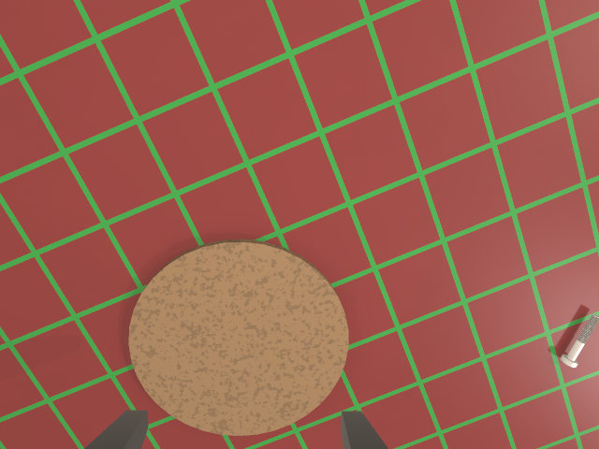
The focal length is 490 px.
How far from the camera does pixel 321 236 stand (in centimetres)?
21.7

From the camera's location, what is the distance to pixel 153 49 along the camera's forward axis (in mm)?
190

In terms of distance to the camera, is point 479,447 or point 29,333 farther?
point 479,447

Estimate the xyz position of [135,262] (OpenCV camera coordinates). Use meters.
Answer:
(-0.072, 0.017, 0.215)

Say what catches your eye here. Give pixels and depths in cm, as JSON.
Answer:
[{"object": "bolt", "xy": [580, 342], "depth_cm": 23.5}, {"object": "coaster", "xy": [239, 338], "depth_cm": 22.5}]

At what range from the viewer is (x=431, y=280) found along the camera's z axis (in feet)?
0.743

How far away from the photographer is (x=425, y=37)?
195 millimetres

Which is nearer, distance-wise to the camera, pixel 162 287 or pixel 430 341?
pixel 162 287

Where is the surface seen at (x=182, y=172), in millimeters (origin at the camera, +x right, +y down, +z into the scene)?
(-49, -22, 205)

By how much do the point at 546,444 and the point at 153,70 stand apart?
26.6cm

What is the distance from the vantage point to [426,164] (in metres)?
0.210

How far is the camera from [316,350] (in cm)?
22.9

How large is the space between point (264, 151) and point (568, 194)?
0.446 ft

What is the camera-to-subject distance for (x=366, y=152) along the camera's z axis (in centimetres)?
20.7

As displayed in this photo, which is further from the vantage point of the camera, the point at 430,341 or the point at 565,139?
the point at 430,341

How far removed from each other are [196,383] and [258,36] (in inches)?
6.17

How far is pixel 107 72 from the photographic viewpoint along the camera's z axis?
0.191 m

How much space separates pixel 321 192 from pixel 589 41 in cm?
12.4
